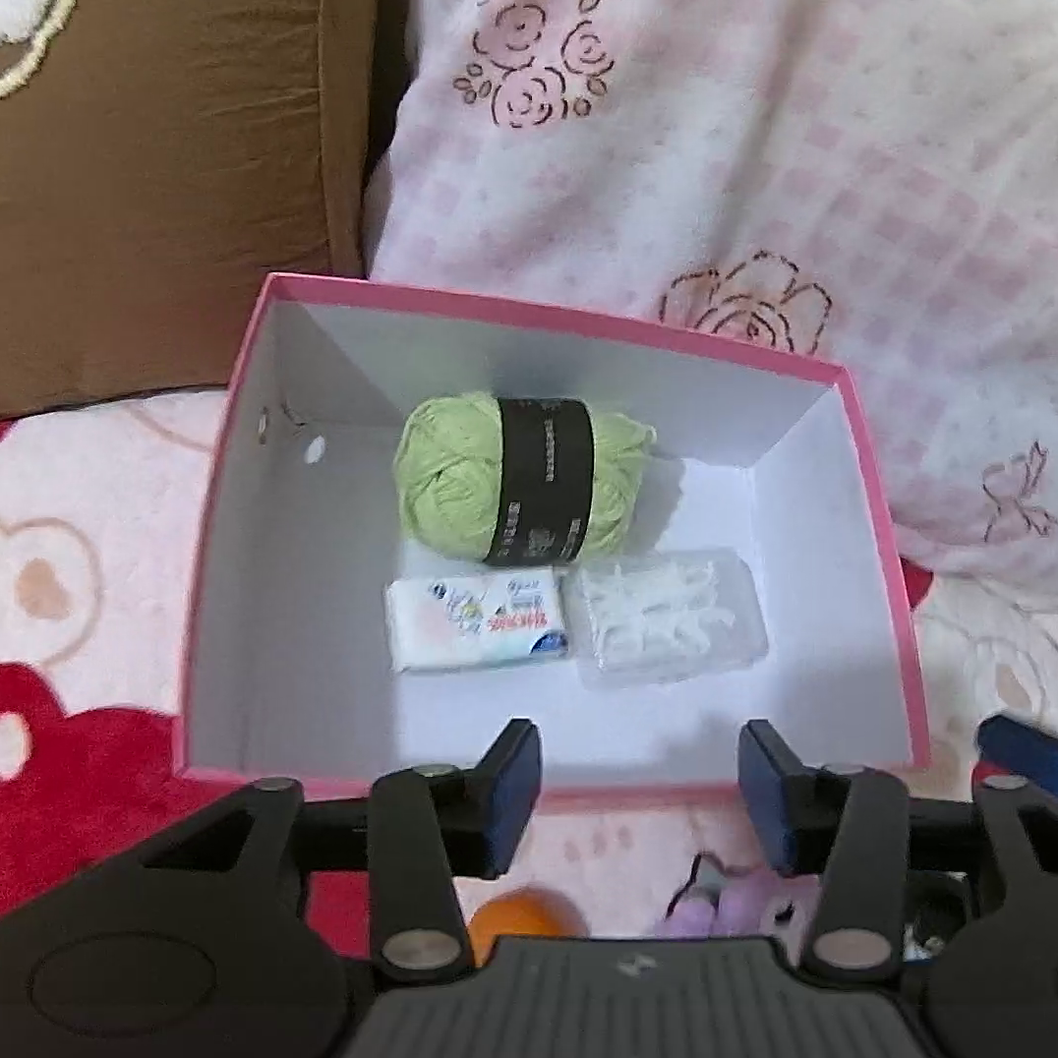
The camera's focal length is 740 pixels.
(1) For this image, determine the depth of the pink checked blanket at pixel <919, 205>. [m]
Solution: That's 0.306 m.
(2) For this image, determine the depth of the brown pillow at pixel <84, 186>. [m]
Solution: That's 0.221 m.
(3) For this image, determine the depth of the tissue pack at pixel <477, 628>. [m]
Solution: That's 0.328 m.
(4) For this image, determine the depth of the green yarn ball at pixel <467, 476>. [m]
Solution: That's 0.308 m.
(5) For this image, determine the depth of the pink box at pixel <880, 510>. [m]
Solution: That's 0.328 m.
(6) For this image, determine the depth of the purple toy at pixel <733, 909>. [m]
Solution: That's 0.310 m.
